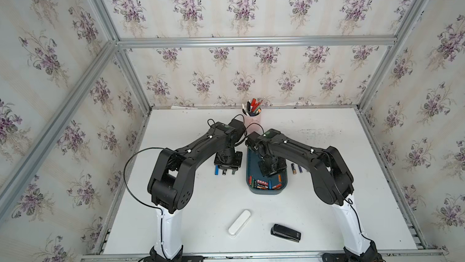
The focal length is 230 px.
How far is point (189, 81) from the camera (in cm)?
114.6
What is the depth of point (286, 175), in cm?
90.9
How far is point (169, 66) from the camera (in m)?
1.08
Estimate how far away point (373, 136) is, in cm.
117.1
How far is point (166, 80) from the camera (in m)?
1.13
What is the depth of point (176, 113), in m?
1.23
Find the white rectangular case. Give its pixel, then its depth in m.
(234, 228), 0.796 m
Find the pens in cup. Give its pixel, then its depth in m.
(253, 108), 1.091 m
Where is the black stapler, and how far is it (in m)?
(277, 230), 0.791 m
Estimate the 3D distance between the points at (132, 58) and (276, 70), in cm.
67.4
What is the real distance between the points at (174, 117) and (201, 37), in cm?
47.2
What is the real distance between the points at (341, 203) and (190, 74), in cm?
87.8
